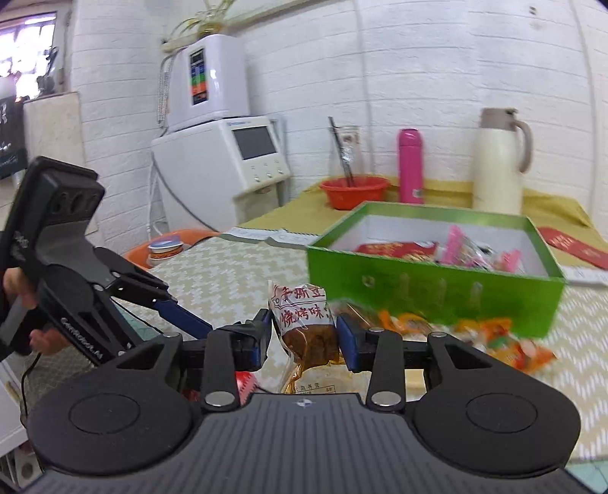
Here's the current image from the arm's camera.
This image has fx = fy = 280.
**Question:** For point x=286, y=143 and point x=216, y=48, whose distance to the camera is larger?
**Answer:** Point x=286, y=143

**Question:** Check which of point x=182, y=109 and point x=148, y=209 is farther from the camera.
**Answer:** Point x=148, y=209

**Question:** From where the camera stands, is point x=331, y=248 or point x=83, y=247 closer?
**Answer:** Point x=83, y=247

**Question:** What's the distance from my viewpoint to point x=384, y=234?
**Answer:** ~47.5 cm

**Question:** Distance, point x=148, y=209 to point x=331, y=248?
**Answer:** ~93.9 cm

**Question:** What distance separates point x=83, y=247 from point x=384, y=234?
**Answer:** ~43.4 cm

